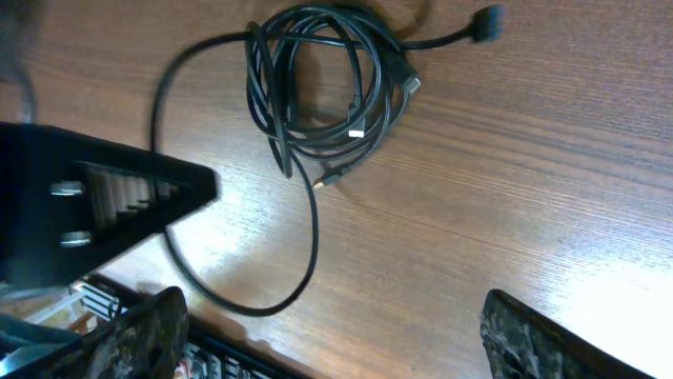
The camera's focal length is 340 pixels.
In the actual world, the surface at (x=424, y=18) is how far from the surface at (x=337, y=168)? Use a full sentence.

The segment joining the surface at (x=424, y=18) and the surface at (x=337, y=168) has a length of 0.141 m.

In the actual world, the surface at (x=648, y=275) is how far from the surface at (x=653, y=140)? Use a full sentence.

The segment joining the surface at (x=648, y=275) and the surface at (x=653, y=140) has a length of 0.096 m.

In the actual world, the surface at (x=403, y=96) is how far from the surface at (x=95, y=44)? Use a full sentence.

The segment joining the surface at (x=403, y=96) and the surface at (x=95, y=44) has a length of 0.375 m.

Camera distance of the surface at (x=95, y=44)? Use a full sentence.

In this image, the depth of the surface at (x=95, y=44) is roughly 0.398 m.

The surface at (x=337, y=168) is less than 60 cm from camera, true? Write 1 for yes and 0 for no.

1

